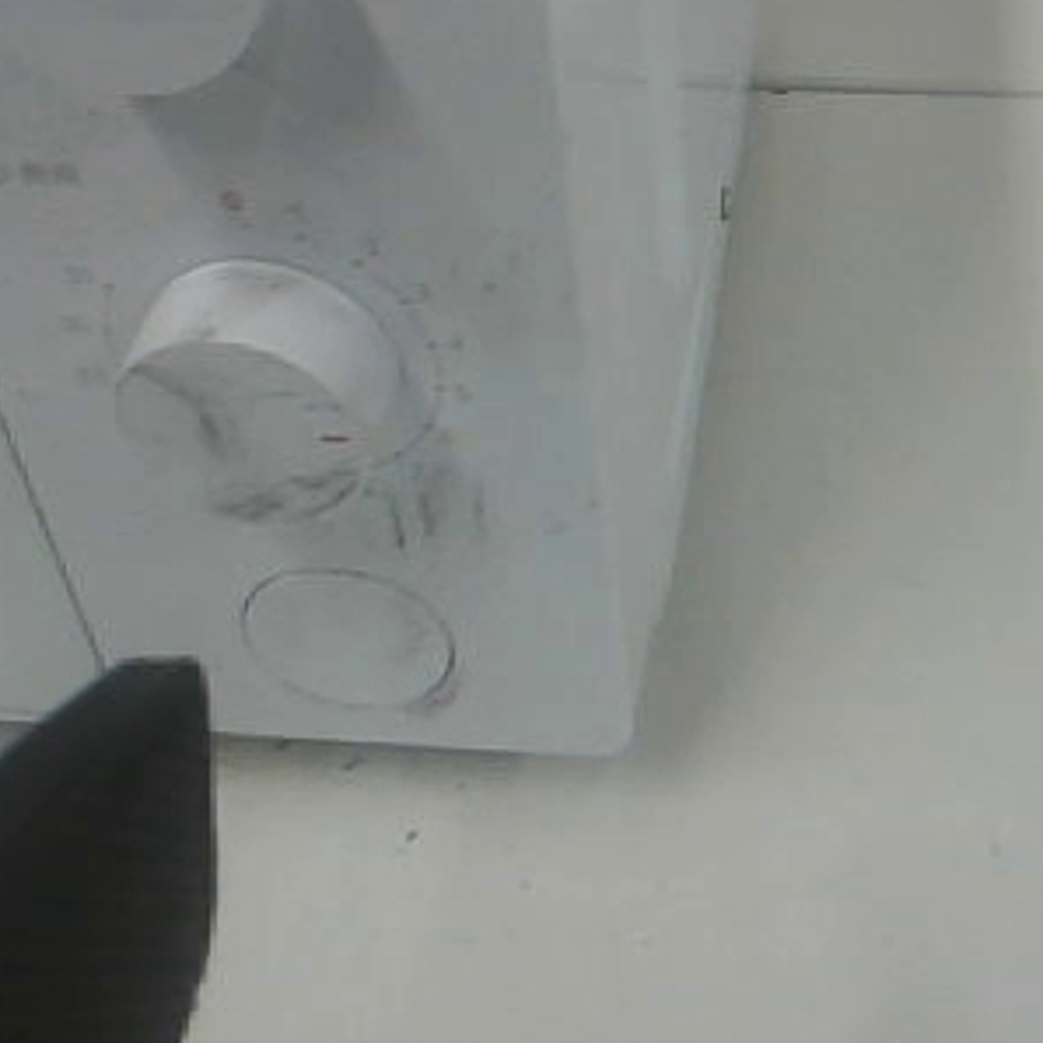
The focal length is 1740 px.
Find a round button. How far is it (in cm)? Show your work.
Position in the image: (351, 638)
Edges: (243, 640), (449, 640)
Size in pixels = 449 - 243 = 206 px
True size ~ 3.6 cm
Distance from the camera = focal length * true size / size in pixels = 1740 * 3.6 / 206 = 30.4 cm
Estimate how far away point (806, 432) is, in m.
0.399
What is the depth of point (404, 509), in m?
0.272
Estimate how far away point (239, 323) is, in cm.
23.3
